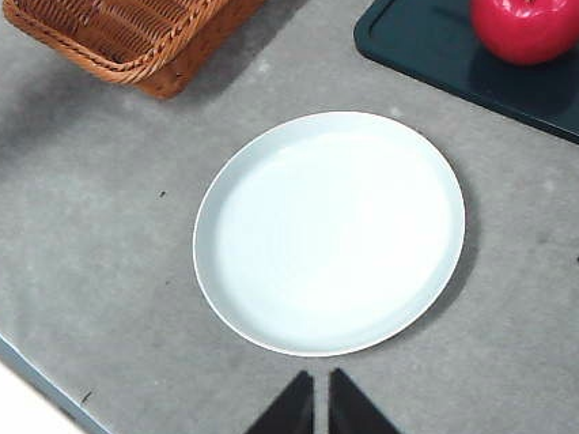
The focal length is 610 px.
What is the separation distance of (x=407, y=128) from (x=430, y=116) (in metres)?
0.034

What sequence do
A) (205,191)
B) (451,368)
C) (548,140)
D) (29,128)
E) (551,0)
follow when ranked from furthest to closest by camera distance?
(29,128) > (205,191) > (548,140) > (551,0) > (451,368)

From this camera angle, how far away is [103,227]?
0.477 metres

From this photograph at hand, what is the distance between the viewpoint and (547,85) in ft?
1.430

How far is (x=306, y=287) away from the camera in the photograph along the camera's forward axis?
0.404 meters

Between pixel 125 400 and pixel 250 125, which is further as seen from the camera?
pixel 250 125

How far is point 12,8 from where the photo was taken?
533 mm

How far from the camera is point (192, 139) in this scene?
49.9cm

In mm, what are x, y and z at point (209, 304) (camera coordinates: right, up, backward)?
(-52, -57, -403)

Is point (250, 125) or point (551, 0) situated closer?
point (551, 0)

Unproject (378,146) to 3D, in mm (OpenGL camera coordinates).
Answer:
(64, 51, -442)

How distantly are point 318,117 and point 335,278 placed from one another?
12.5 cm

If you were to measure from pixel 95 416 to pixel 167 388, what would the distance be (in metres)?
0.050

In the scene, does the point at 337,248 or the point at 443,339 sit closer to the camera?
the point at 443,339

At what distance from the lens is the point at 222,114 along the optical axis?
504 millimetres

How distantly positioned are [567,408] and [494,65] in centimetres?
25.2

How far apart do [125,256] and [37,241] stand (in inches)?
3.13

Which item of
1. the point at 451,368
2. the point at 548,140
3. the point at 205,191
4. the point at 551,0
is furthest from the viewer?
the point at 205,191

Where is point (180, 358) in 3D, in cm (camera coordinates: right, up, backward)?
(-7.3, -9.4, -40.8)

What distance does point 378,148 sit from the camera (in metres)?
0.441

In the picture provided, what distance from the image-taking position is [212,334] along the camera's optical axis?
1.346ft

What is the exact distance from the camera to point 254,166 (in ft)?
1.507

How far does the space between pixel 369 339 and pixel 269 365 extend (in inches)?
2.66
